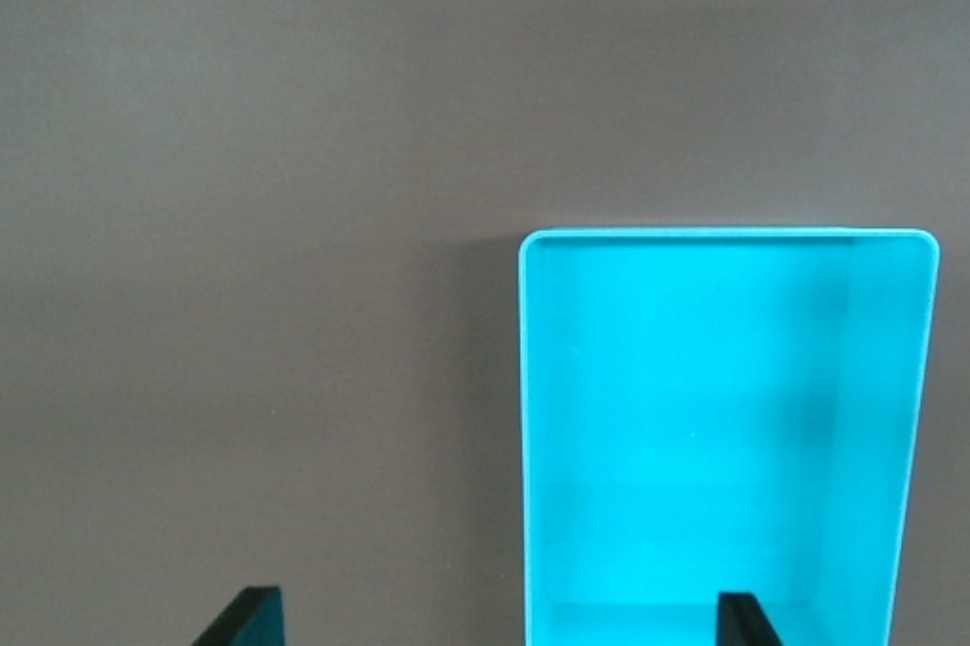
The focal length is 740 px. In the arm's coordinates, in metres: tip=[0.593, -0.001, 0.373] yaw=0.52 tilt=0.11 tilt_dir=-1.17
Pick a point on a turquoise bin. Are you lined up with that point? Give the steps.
Turquoise bin: at (723, 380)
Going straight down, the gripper lands at: (541, 306)
Offset right in the image ≈ 0.133 m
Offset up in the image ≈ -0.058 m
Image right, in the arm's axes = (cos(yaw), sin(yaw)) = (cos(0.52), sin(0.52)) = (0.868, 0.497)
Image up, in the arm's axes = (-sin(yaw), cos(yaw)) = (-0.497, 0.868)
Move = offset right × image right + offset up × image up = 0.133 × (0.868, 0.497) + (-0.058) × (-0.497, 0.868) = (0.144, 0.016) m
New position = tip + move = (0.593, -0.001) + (0.144, 0.016) = (0.737, 0.015) m
Length of the move = √(0.144² + 0.016²) = 0.145 m
Lined up (within 0.02 m)? 0.145 ≥ 0.02, so no
